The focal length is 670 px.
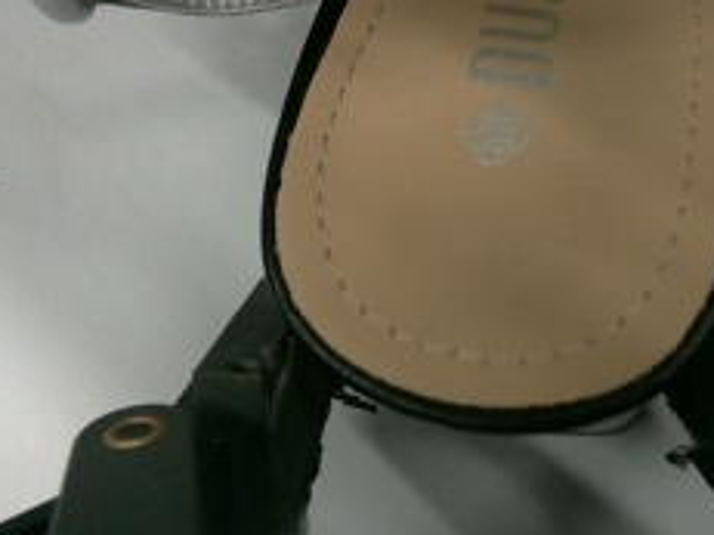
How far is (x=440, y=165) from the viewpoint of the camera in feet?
0.255

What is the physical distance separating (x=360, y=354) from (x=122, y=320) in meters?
0.082

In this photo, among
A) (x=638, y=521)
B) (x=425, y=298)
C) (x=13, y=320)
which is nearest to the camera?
(x=425, y=298)

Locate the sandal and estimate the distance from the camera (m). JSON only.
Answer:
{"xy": [514, 128], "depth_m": 0.077}

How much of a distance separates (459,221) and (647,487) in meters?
0.064

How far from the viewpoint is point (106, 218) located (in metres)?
0.141

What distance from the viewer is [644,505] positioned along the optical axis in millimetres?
106

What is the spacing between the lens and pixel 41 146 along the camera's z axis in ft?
0.488

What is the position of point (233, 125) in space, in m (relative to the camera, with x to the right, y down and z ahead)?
(-0.025, -0.029, 0.141)

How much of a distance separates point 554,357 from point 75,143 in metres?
0.117

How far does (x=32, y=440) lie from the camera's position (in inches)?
5.12

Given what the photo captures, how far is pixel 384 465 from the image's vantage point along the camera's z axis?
0.116m

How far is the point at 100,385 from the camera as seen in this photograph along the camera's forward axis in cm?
13.1

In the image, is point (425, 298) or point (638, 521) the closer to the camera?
point (425, 298)

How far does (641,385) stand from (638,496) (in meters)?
0.057

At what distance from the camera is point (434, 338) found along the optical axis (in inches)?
2.61

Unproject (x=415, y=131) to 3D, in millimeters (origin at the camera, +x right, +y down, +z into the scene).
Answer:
(7, -16, 80)
